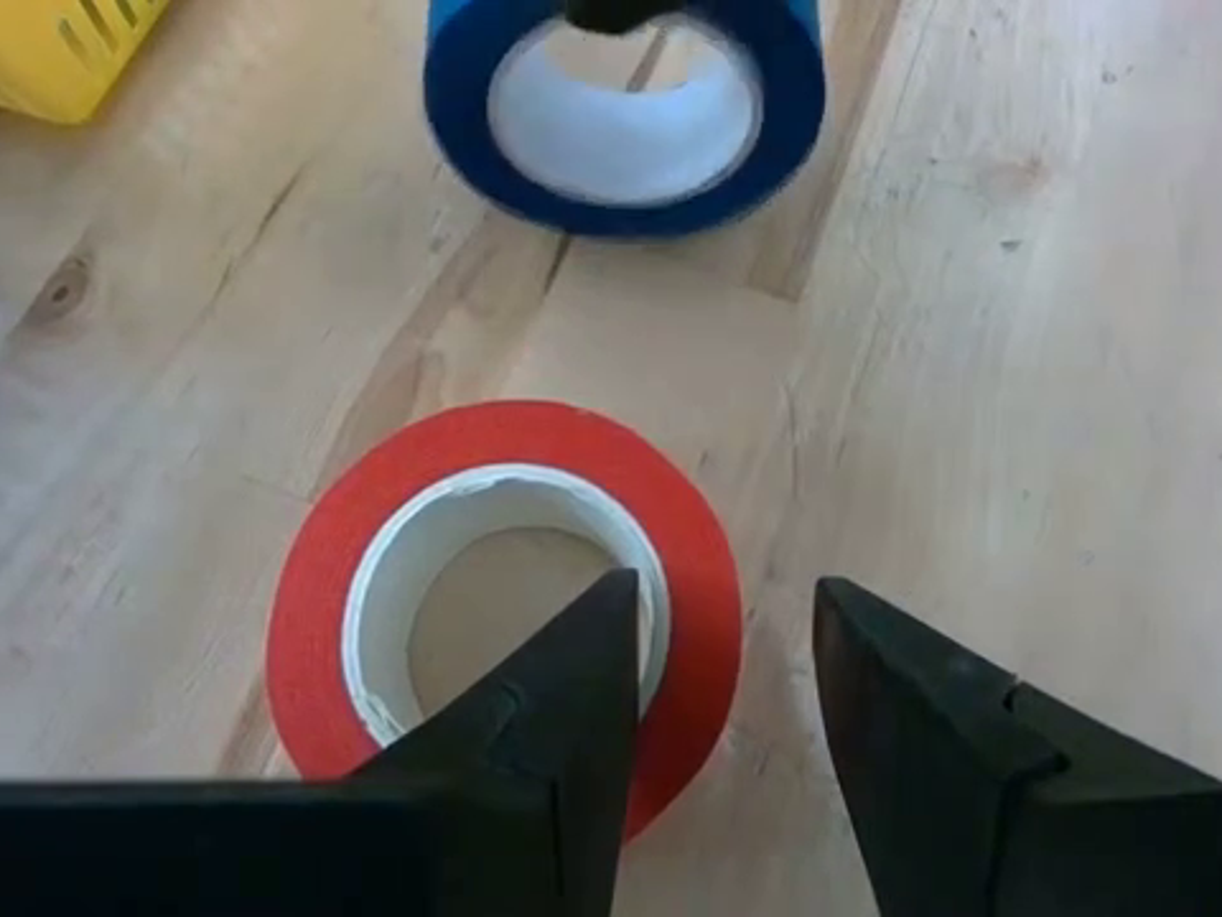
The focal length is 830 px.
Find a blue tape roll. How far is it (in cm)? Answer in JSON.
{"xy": [484, 52], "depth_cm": 11.2}
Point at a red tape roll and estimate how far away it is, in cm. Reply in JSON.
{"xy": [512, 434], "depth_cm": 11.5}
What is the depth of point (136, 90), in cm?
16.6
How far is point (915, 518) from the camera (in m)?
0.137
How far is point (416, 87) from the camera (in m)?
0.166
